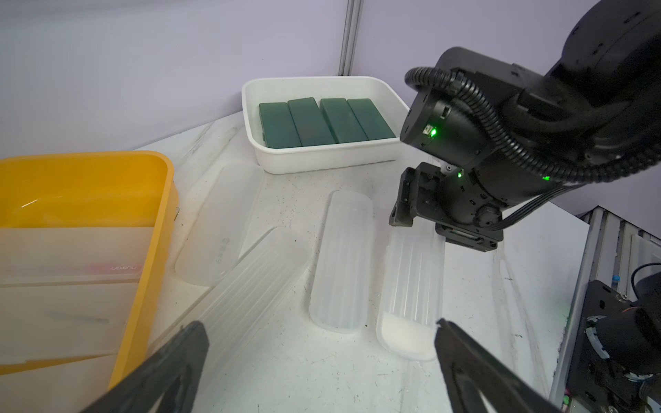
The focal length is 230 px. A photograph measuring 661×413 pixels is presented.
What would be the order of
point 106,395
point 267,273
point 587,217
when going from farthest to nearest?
point 587,217
point 267,273
point 106,395

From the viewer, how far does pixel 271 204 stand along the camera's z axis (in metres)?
0.408

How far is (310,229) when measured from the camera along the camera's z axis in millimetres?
385

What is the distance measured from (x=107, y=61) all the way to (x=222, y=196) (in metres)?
0.275

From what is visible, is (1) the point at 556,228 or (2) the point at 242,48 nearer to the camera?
(1) the point at 556,228

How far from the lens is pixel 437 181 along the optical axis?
0.267 m

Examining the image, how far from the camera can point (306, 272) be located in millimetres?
339

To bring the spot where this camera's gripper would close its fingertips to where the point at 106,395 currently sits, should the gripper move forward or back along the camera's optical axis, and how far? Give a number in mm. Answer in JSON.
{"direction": "back", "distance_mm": 34}

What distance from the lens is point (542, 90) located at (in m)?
0.152

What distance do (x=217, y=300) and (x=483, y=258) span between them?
0.413 m

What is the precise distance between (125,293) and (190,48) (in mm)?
419

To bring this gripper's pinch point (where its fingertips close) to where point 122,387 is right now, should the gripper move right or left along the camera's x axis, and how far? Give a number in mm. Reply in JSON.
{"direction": "left", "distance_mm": 55}

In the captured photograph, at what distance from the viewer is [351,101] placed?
59.4 centimetres

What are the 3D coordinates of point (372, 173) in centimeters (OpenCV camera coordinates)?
(9.8, -5.7, 48.4)

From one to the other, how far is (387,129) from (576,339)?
449 mm

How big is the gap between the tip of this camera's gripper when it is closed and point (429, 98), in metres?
0.157

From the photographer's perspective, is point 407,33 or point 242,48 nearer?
point 242,48

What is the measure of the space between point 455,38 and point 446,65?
50.9cm

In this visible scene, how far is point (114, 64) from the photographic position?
0.386 m

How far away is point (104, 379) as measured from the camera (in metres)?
0.228

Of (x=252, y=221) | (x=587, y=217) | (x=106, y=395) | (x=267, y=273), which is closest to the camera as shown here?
(x=106, y=395)

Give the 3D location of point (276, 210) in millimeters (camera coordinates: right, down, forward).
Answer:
(-84, 11, 401)

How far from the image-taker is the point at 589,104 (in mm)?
149

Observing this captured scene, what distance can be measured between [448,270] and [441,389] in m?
0.154

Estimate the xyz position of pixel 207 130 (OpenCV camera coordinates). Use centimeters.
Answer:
(-26.1, -15.1, 51.2)

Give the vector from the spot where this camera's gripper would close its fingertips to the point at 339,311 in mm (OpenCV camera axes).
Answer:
(19, 85, 214)

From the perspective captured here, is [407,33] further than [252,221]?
Yes
